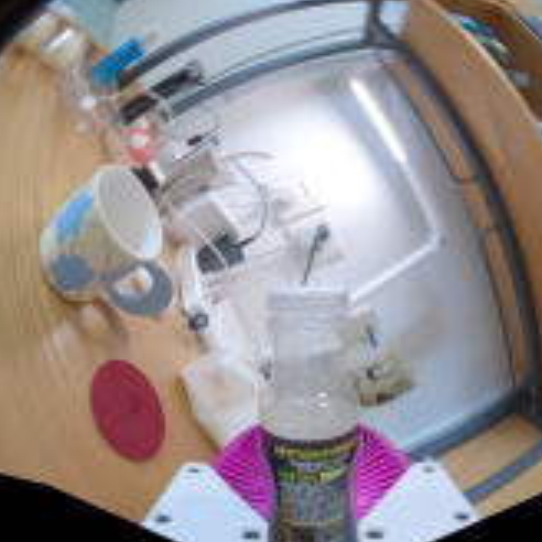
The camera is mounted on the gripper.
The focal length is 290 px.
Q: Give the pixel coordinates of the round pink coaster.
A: (123,408)
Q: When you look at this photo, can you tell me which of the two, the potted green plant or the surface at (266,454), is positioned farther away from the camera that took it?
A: I can't spot any potted green plant.
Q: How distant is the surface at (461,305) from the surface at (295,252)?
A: Roughly 13.3 inches.
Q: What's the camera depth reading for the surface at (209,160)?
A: Roughly 15.3 inches.
